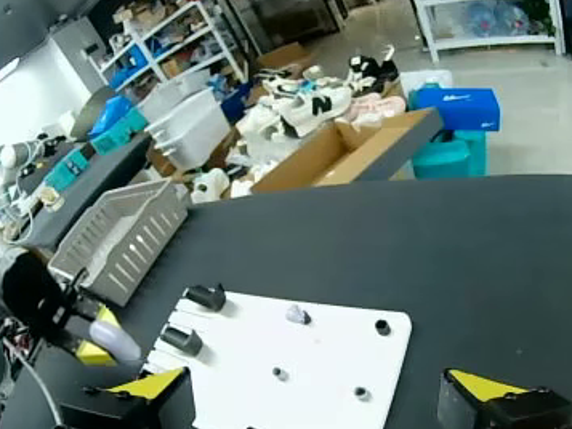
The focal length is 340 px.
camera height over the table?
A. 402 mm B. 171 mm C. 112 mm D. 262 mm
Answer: D
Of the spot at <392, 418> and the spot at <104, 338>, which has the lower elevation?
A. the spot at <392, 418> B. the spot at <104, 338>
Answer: A
